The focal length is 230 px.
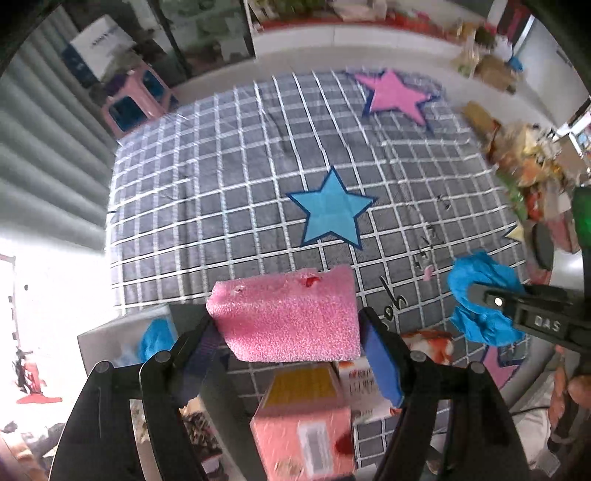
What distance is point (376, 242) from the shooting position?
30.9 cm

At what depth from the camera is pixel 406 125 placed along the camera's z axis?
1.145 feet

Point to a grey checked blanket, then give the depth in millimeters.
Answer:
[229,192], 335 millimeters

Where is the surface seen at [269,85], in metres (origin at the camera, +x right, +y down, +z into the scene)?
(-0.042, -0.343, 0.372)

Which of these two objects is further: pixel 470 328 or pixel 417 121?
pixel 417 121

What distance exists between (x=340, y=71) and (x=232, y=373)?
23.90 inches

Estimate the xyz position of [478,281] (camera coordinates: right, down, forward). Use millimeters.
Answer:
(167, 25, 149)

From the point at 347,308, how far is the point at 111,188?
50.4cm

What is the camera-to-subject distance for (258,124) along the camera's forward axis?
1.176ft

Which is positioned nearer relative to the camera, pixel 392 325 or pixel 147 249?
pixel 392 325

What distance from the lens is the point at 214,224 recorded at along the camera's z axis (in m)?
0.326

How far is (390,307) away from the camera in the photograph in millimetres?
288

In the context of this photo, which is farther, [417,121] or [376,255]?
[417,121]

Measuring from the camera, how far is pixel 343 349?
10.0 cm

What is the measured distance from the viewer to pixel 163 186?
1.130 feet

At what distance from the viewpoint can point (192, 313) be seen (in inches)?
10.06

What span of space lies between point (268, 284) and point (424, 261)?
290 mm
